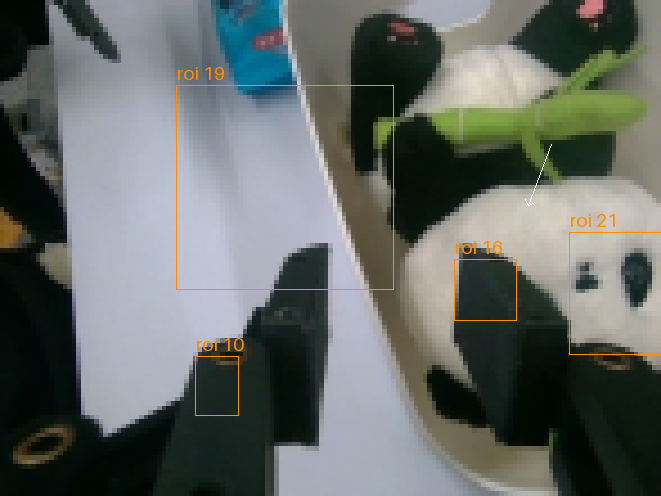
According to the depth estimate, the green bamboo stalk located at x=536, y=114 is 19.4 cm from the camera.
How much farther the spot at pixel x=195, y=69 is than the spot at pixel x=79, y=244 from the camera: 6.9 cm.
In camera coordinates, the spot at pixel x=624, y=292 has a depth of 18.0 cm.
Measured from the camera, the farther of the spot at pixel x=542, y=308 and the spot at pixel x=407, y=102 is the spot at pixel x=407, y=102.
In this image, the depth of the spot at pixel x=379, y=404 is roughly 27.7 cm.
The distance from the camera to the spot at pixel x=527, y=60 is 23.3 cm.
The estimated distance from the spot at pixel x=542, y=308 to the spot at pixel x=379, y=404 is 21.9 cm.
